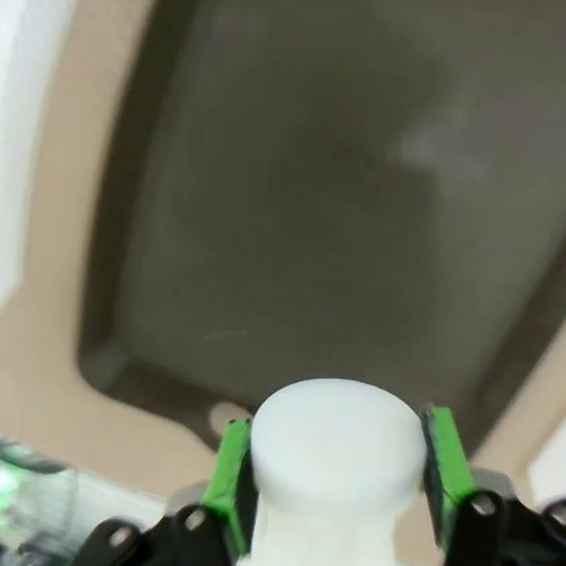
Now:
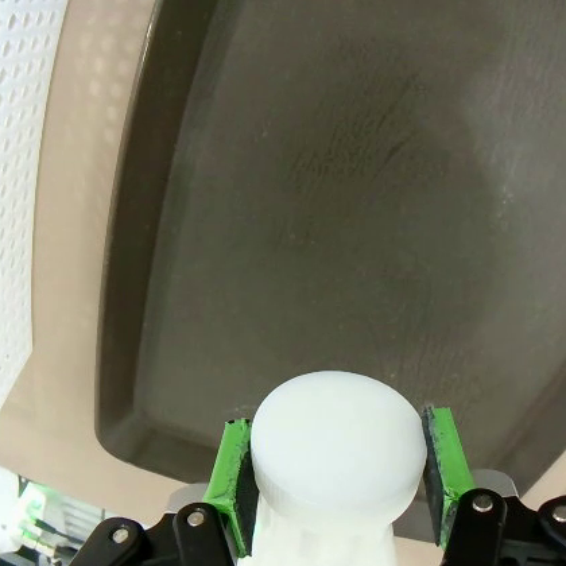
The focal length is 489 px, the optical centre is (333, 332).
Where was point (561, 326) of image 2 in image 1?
[518, 248]
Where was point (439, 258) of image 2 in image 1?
[403, 176]
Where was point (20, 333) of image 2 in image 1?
[12, 255]
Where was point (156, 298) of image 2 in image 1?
[145, 217]
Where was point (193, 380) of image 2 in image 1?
[172, 305]
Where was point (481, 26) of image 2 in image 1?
out of view
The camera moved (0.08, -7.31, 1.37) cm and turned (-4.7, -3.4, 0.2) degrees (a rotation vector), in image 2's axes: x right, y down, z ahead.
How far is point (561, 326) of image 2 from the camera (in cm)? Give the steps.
Same point in image 1: (518, 248)
Lens distortion: too large to triangulate
Depth ~ 26.3 cm
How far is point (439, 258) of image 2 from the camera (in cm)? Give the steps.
Same point in image 1: (403, 176)
Lens distortion: too large to triangulate
Depth ~ 24.4 cm
